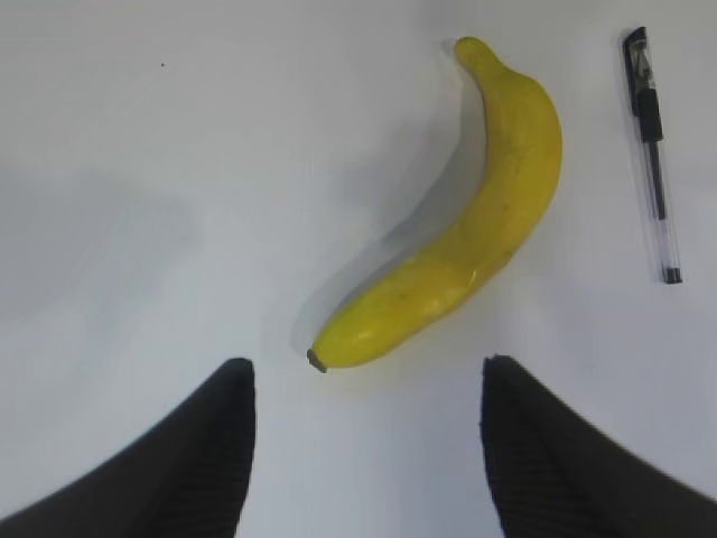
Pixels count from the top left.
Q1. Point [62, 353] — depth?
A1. about 279 millimeters

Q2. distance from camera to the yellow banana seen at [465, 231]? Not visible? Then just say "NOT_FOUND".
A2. about 273 millimeters

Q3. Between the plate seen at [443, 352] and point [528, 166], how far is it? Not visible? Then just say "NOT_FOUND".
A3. NOT_FOUND

